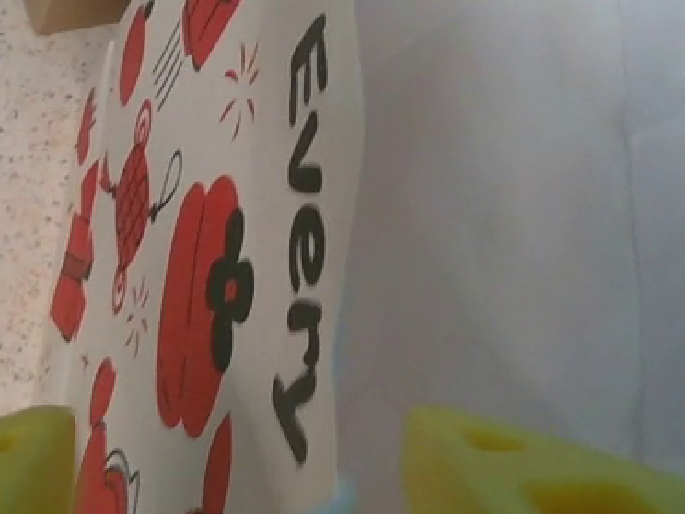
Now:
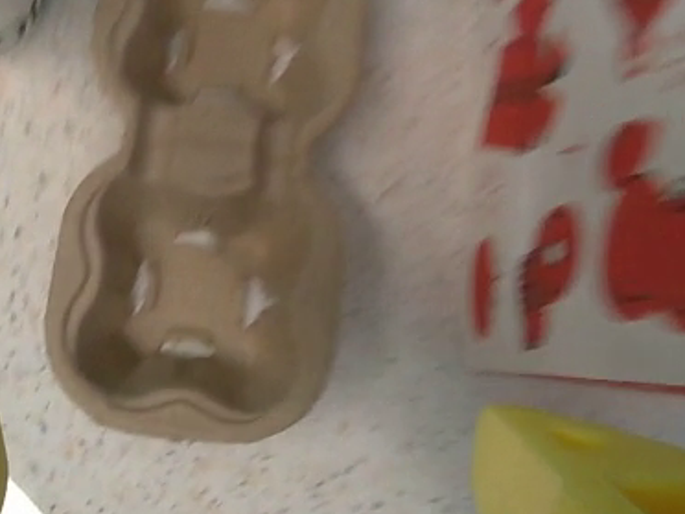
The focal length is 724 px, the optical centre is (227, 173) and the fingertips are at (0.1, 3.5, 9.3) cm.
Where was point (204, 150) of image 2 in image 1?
out of view
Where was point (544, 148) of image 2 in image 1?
[75, 344]
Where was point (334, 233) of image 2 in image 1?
out of view
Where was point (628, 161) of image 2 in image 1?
[102, 404]
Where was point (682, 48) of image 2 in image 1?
[133, 309]
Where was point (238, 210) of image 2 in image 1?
out of view
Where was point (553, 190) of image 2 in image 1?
[69, 398]
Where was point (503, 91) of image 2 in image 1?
[67, 264]
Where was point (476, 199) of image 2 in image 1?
[39, 370]
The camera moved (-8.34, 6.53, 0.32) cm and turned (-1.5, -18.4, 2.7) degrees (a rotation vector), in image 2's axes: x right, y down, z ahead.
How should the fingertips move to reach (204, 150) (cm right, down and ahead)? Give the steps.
In image 1: out of view, so can't triangulate
Depth ≈ 27.3 cm
Right of the camera = (x − centre x) × depth ÷ focal length = (204 − 227) × 27.3 ÷ 724 = -0.9 cm
Down from the camera = (y − centre y) × depth ÷ focal length = (150 − 173) × 27.3 ÷ 724 = -0.9 cm
Offset = (right, down, depth) − fingertips = (-0.9, -0.9, 27.3) − (0.1, 3.5, 9.3) = (-1.0, -4.4, 18.0) cm
Is that point where the fingertips would close? no
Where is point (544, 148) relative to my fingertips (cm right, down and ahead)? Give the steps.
In image 1: (75, 344)
Lens distortion: small
Without the rotation = (75, 344) rotated by (1.5, 18.4, -2.7) degrees = (318, 323)
Shift in x = 318 − 544 = -226 px
Pixels from centre = 318 − 227 = 91 px
Depth = (focal length × move right − pixels from centre × move ahead) ÷ shift = (724 × (-8.34) − 91 × 0.32) ÷ (-226) = (-6038.16 − 29.12) ÷ (-226) = -6067.28 ÷ (-226) = 26.8 cm
Right of the camera = (x − centre x) × depth ÷ focal length = (544 − 227) × 26.8 ÷ 724 = 11.7 cm
Down from the camera = (y − centre y) × depth ÷ focal length = (148 − 173) × 26.8 ÷ 724 = -0.9 cm
Offset = (right, down, depth) − fingertips = (11.7, -0.9, 26.8) − (0.1, 3.5, 9.3) = (11.6, -4.4, 17.5) cm
Is that point where the fingertips would close? no
